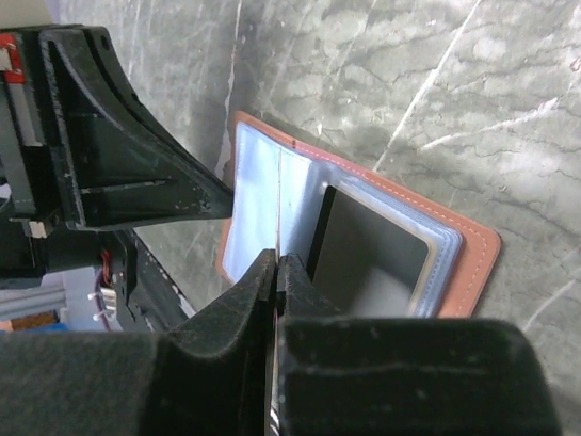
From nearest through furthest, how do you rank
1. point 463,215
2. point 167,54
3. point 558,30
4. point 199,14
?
point 558,30 → point 463,215 → point 199,14 → point 167,54

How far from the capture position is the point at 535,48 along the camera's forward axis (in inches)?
4.54

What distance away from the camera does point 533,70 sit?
0.116 metres

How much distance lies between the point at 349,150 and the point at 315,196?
0.080 feet

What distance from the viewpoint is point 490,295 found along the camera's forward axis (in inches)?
5.31

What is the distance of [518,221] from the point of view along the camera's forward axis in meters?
0.124

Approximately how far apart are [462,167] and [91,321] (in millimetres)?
619

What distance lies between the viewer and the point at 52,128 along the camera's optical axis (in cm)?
19.5

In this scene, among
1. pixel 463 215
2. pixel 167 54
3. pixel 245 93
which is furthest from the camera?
pixel 167 54

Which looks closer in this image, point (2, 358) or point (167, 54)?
point (2, 358)

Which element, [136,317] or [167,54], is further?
[136,317]

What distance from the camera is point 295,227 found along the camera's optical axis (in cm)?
19.2

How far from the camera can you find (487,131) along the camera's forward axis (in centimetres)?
12.9

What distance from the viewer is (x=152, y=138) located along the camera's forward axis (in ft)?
0.715

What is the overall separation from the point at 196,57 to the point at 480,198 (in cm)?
21.4

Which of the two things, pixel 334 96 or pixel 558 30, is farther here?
pixel 334 96

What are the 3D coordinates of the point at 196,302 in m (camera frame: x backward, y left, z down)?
(-0.317, 0.070, 0.063)

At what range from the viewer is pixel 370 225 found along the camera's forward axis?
0.159 m

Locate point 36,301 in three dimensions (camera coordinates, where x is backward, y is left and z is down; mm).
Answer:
(-758, 456, 149)

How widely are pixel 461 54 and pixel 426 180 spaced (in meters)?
0.043

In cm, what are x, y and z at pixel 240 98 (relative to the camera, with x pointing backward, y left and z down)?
(-23.9, 2.9, -6.8)

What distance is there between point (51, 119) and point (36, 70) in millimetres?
22
